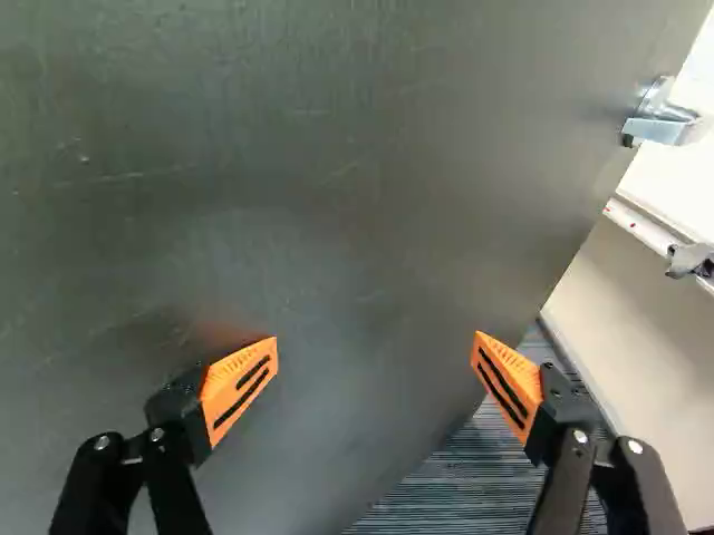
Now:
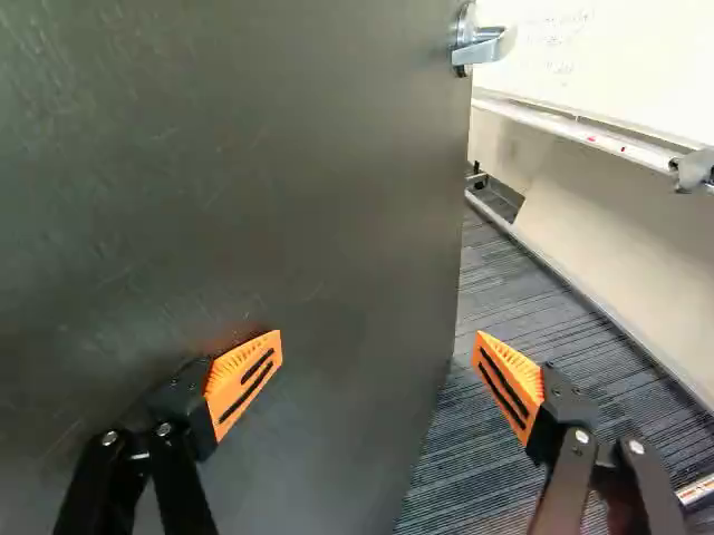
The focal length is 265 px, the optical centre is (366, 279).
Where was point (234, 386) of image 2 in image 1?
moved
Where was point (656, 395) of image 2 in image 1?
hidden
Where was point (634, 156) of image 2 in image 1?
[640, 234]
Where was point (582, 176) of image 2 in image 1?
[596, 243]
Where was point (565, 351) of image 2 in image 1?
hidden
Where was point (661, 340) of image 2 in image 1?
[626, 416]
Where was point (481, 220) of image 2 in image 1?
hidden
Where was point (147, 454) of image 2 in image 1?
on the gripper
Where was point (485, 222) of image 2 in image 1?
hidden
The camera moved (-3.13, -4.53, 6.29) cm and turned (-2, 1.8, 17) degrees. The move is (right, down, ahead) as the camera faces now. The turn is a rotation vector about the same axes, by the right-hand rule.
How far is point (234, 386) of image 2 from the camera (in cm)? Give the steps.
Match in image 1: it moved, so can't triangulate
Depth ≈ 14.0 cm
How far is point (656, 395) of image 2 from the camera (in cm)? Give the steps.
Match in image 1: hidden, so can't triangulate
Depth ≈ 85.6 cm
